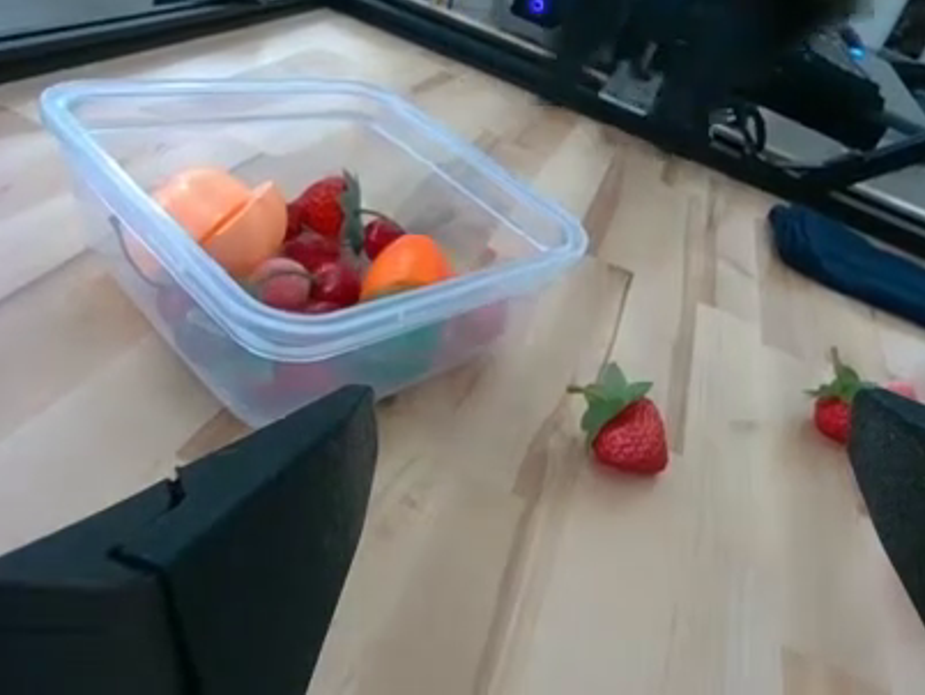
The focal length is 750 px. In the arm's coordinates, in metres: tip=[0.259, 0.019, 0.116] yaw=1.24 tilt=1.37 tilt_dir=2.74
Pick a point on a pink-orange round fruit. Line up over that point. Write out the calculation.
Pink-orange round fruit: at (219, 212)
Going straight down, the gripper lands: below the image
Error right in the image ≈ -0.118 m
Error up in the image ≈ 0.190 m
Image right, in the arm's axes = (cos(yaw), sin(yaw)) = (cos(1.24), sin(1.24)) = (0.325, 0.946)
Image up, in the arm's axes = (-sin(yaw), cos(yaw)) = (-0.946, 0.325)
Move = error right * image right + error up * image up = -0.118 * (0.325, 0.946) + 0.190 * (-0.946, 0.325) = (-0.218, -0.050) m
New position = tip + move = (0.259, 0.019) + (-0.218, -0.050) = (0.041, -0.031) m
Length of the move = sqrt((-0.218)^2 + (-0.050)^2) = 0.224 m
Lined up before the move (within 0.02 m)? 0.224 >= 0.02, so no
